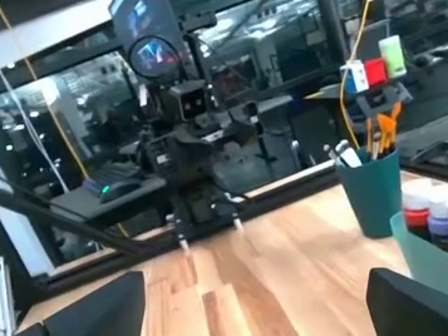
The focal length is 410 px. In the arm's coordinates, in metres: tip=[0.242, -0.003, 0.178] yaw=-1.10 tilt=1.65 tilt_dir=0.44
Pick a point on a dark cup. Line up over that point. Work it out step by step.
Dark cup: pixel (372, 181)
Spot straight below the gripper: below the image
Gap right in the image ≈ 0.138 m
Gap up in the image ≈ 0.385 m
Image right, in the arm's axes = (cos(yaw), sin(yaw)) = (cos(-1.10), sin(-1.10)) = (0.454, -0.891)
Image up, in the arm's axes = (-sin(yaw), cos(yaw)) = (0.891, 0.454)
Move = gap right × image right + gap up × image up = 0.138 × (0.454, -0.891) + 0.385 × (0.891, 0.454) = (0.406, 0.052) m
New position = tip + move = (0.242, -0.003) + (0.406, 0.052) = (0.648, 0.049) m
Length of the move = √(0.406² + 0.052²) = 0.409 m
Lined up already (within 0.02 m)? 0.409 ≥ 0.02, so no
